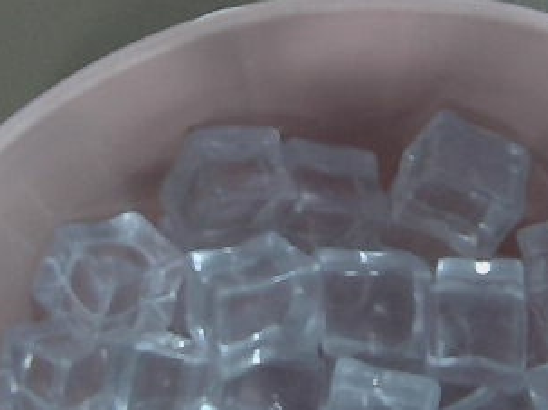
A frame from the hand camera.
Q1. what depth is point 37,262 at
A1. Roughly 18.1 centimeters.

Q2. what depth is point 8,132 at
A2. Roughly 14.5 centimeters.

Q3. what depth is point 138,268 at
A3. Roughly 18.5 centimeters.

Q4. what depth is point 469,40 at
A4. Roughly 15.5 centimeters.

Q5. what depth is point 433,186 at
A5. Roughly 18.5 centimeters.

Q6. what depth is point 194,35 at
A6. Roughly 14.6 centimeters.

